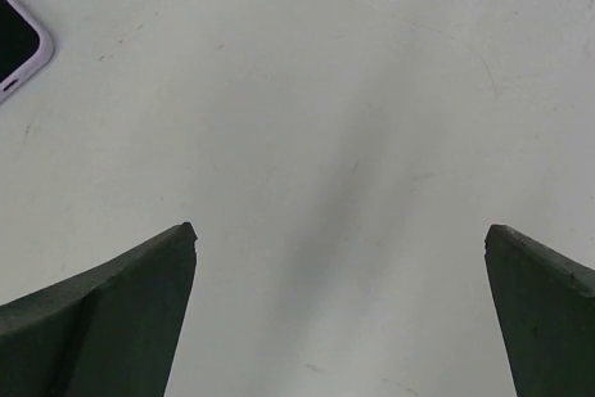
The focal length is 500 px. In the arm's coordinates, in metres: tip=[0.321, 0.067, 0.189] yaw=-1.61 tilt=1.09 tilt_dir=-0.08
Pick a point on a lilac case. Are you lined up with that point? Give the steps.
Lilac case: at (36, 62)
Going straight down, the gripper lands at: (322, 259)
Error right in the picture ~ -0.183 m
Error up in the picture ~ 0.124 m
Picture right, in the arm's axes = (cos(yaw), sin(yaw)) = (cos(-1.61), sin(-1.61)) = (-0.039, -0.999)
Picture up, in the arm's axes = (-sin(yaw), cos(yaw)) = (0.999, -0.039)
Move = error right * picture right + error up * picture up = -0.183 * (-0.039, -0.999) + 0.124 * (0.999, -0.039) = (0.131, 0.178) m
Target = tip + move = (0.321, 0.067) + (0.131, 0.178) = (0.452, 0.245) m
Distance to move = sqrt(0.131**2 + 0.178**2) = 0.221 m
Lined up (within 0.02 m)? 0.221 >= 0.02, so no
